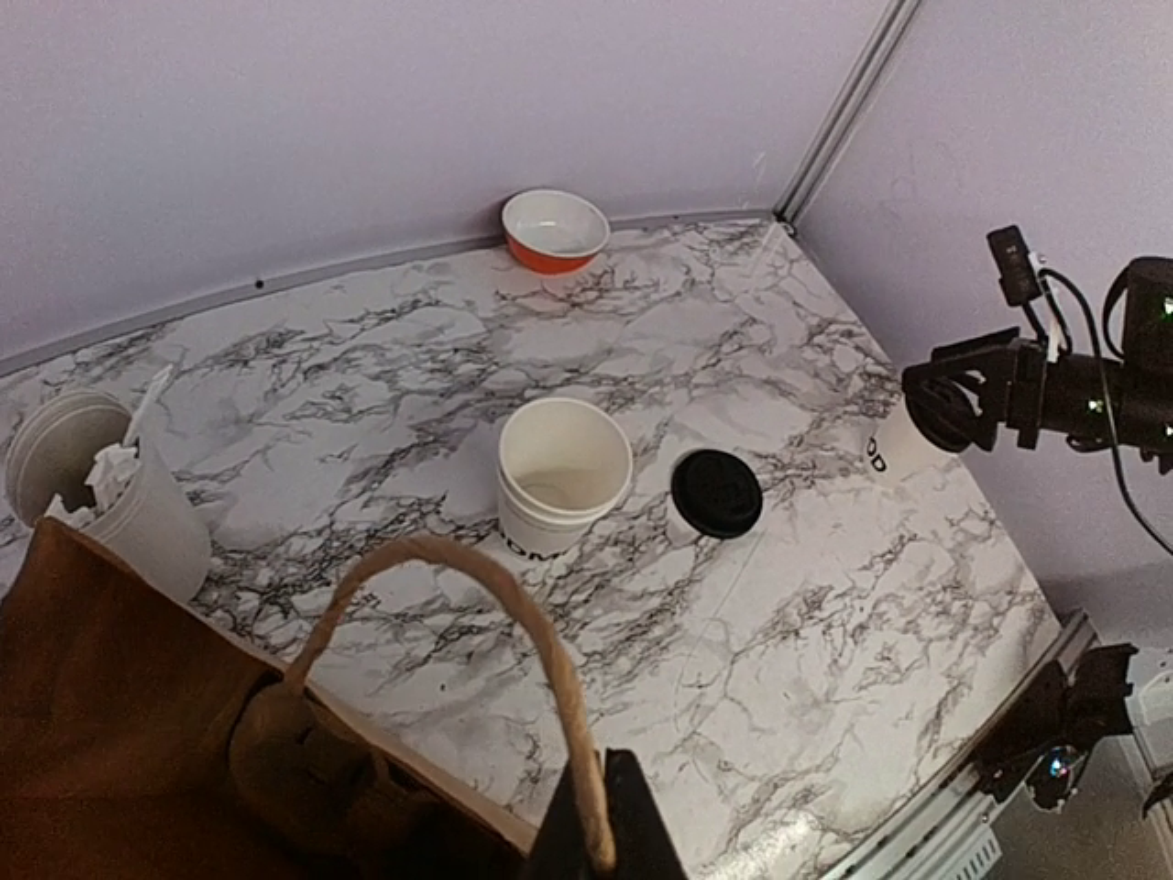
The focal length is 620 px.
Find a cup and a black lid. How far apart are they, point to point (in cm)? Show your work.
Cup: at (563, 453), depth ~ 44.2 cm
Black lid: at (715, 484), depth ~ 55.4 cm
Gap in the image plane ~ 13.4 cm
Depth gap = 55.4 - 44.2 = 11.2 cm
Distance = sqrt(gap in the image plane**2 + depth gap**2) = sqrt(13.4**2 + 11.2**2) = 17.5 cm
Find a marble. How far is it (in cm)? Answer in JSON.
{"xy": [792, 673], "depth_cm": 49.2}
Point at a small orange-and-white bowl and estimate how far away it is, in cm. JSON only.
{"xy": [556, 230], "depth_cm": 67.5}
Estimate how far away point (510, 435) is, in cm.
40.3
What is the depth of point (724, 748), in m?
0.445
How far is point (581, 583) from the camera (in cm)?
49.1
